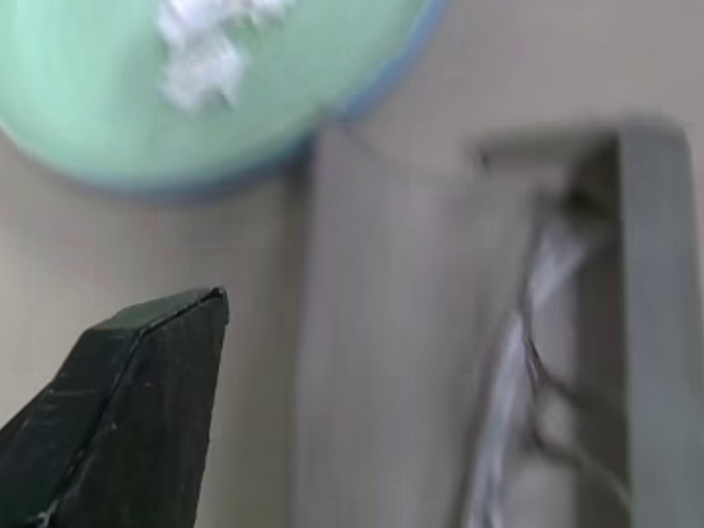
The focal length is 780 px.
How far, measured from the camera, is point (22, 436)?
2.73 inches

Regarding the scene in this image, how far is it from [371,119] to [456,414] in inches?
3.92

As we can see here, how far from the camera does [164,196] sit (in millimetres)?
271

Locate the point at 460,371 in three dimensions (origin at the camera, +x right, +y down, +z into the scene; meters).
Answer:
(0.029, 0.029, 0.208)

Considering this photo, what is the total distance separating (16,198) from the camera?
0.976ft

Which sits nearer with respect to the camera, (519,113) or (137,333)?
(137,333)

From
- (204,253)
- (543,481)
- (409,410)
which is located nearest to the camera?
(543,481)

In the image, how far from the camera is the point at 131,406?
0.247 ft

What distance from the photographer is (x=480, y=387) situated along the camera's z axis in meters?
0.20

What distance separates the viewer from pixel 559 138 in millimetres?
219

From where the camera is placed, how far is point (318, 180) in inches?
9.18

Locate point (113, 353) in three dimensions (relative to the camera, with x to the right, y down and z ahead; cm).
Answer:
(-2.3, 0.9, 7.9)

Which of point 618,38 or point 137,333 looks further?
point 618,38

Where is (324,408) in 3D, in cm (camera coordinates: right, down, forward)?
(-0.7, 4.0, 21.8)

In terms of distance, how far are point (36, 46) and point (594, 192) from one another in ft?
0.68

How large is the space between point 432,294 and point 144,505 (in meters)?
0.15

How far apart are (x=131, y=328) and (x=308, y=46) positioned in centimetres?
18.9

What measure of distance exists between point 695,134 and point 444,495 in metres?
0.12

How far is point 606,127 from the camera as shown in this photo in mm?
217

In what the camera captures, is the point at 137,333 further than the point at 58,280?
No

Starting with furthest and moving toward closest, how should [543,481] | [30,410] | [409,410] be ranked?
[409,410] > [543,481] > [30,410]

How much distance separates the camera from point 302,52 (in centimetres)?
25.4

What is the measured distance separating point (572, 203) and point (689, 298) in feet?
0.13
